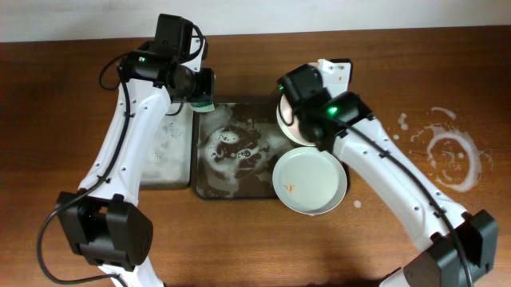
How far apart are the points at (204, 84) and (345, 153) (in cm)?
32.7
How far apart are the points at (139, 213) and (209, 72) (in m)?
0.336
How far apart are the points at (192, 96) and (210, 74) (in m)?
0.055
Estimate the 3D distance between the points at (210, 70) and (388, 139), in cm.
36.9
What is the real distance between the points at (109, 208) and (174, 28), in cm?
30.8
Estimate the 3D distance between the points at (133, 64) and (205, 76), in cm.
19.3
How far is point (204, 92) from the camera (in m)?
0.711
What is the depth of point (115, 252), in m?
0.481
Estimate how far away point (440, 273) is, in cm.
40.5
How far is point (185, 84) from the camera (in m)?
0.644
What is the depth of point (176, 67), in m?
0.548
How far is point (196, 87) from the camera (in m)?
0.700
